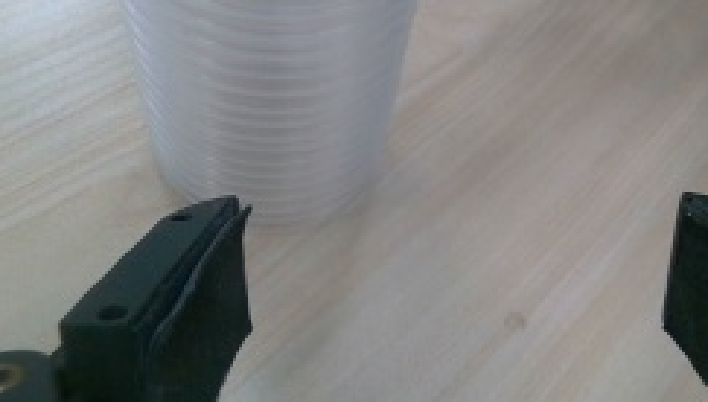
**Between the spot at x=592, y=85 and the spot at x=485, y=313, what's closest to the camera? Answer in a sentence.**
Of the spot at x=592, y=85 and the spot at x=485, y=313, the shallower in depth is the spot at x=485, y=313.

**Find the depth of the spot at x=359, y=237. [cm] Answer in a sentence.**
The camera depth at the spot at x=359, y=237 is 18.6 cm.

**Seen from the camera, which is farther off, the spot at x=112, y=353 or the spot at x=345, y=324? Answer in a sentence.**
Between the spot at x=345, y=324 and the spot at x=112, y=353, the one that lies farther from the camera is the spot at x=345, y=324.

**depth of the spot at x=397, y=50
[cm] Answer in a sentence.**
The spot at x=397, y=50 sits 15.6 cm from the camera.

